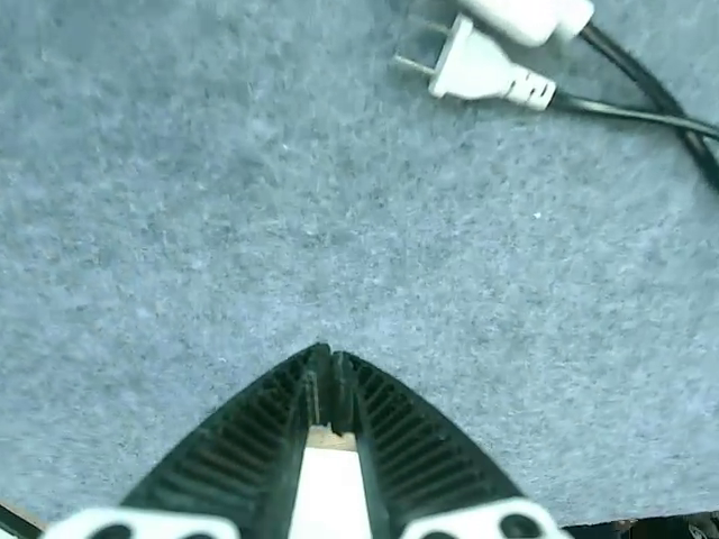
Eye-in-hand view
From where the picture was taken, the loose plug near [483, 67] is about 15.5 cm away.
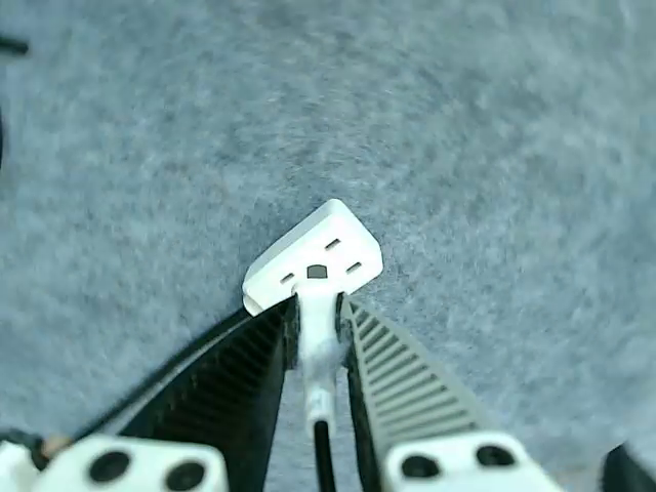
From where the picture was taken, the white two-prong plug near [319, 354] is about 12.5 cm away.
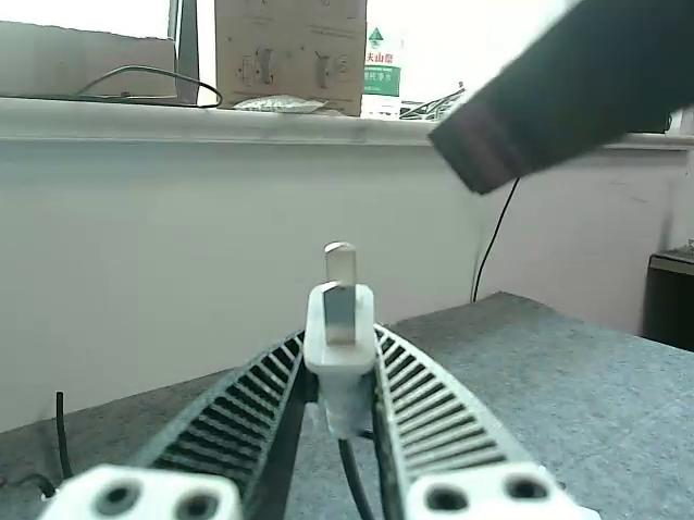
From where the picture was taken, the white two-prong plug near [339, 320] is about 11.4 cm away.
